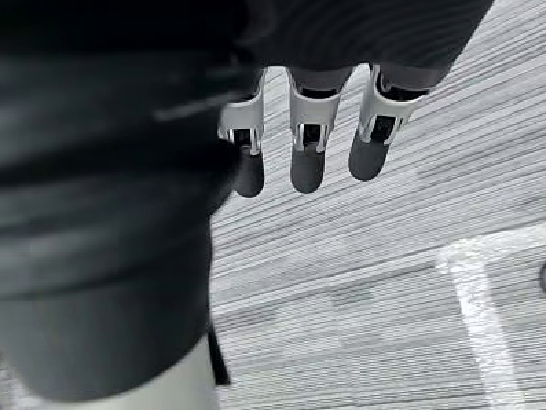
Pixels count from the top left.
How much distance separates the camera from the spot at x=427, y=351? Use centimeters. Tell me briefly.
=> The camera is separated from the spot at x=427, y=351 by 57.9 cm.
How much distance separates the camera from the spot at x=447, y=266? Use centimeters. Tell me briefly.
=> The camera is separated from the spot at x=447, y=266 by 57.2 cm.
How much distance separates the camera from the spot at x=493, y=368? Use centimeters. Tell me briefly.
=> The camera is separated from the spot at x=493, y=368 by 53.4 cm.
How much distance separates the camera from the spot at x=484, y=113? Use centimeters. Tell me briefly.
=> The camera is separated from the spot at x=484, y=113 by 56.5 cm.
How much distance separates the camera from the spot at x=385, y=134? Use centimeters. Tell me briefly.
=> The camera is separated from the spot at x=385, y=134 by 14.9 cm.
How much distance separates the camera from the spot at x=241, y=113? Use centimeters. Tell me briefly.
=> The camera is separated from the spot at x=241, y=113 by 12.5 cm.
